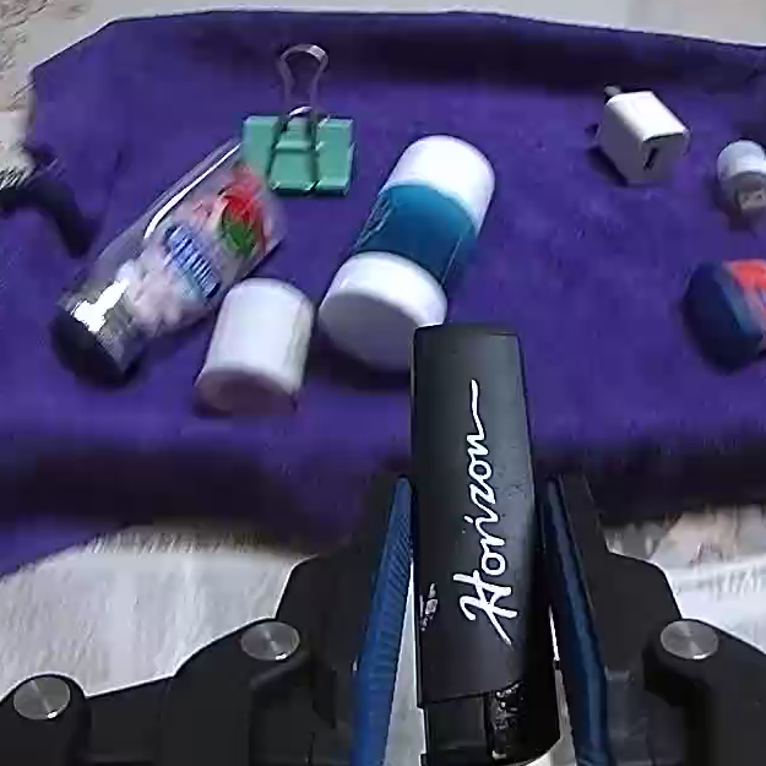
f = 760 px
**Question:** What's the minimum gripper opening that fits around the white charger? It may not be in the frame, in which case answer "can't see it".
**Answer:** 3.7 centimetres

**Question:** Find a small white cylinder. Give the pixel, then the depth in cm. It may not be in the frame, in which case answer "can't see it".
**Answer:** <255, 345>, 19.9 centimetres

**Question:** Point to a small plug, then give the depth in cm. It may not be in the frame, in which case answer "can't see it".
**Answer:** <745, 173>, 29.1 centimetres

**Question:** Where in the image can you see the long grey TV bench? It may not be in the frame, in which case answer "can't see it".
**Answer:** can't see it

**Question:** Point to a purple towel, then give the depth in cm. It may not be in the frame, in which case answer "can't see it".
**Answer:** <561, 436>, 18.7 centimetres

